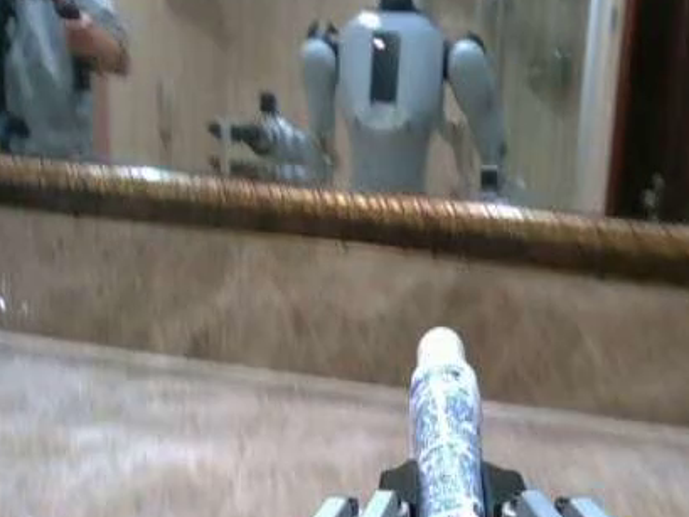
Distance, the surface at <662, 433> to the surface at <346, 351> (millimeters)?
376 millimeters
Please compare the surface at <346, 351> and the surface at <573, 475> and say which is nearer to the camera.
the surface at <573, 475>
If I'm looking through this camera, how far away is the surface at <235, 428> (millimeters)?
559 millimeters
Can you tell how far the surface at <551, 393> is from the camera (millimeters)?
608 millimeters
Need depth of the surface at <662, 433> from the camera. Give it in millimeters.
568 millimeters
